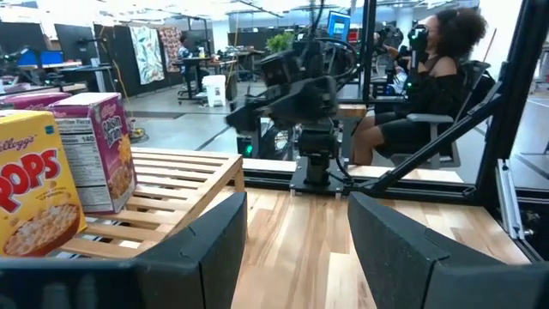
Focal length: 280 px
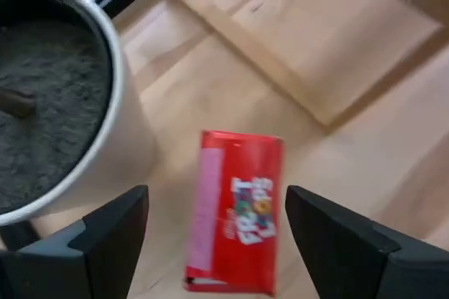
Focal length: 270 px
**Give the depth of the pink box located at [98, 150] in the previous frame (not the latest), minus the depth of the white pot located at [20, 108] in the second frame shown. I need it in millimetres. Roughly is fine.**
148

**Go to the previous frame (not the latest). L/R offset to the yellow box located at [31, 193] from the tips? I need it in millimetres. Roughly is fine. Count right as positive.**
-217

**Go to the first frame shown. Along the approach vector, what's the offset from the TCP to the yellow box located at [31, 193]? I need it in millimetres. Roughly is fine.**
109

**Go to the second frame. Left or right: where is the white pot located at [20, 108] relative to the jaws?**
left

